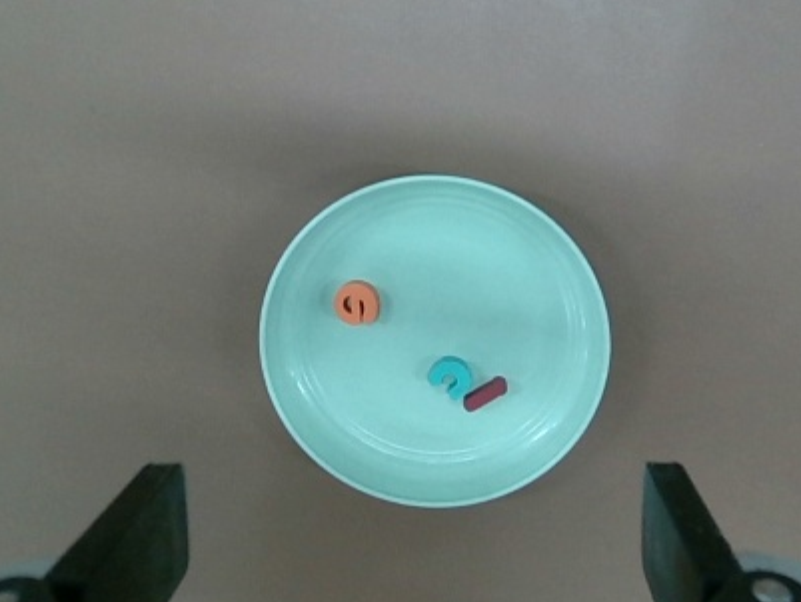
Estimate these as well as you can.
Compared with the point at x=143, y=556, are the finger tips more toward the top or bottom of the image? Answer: The finger tips are nearer the top of the image than the point at x=143, y=556.
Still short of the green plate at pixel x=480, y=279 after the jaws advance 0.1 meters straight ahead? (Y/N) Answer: Y.
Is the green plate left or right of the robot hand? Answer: From what I can see, right.
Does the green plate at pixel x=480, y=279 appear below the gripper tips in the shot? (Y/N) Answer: N.
